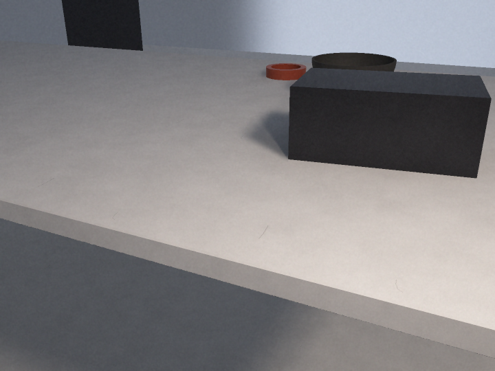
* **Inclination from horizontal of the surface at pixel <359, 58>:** 81 deg
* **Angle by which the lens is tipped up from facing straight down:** 67 deg
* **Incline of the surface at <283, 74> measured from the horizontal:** 90 deg
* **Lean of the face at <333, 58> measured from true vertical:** 10 deg
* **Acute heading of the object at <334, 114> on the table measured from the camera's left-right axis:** 18 deg
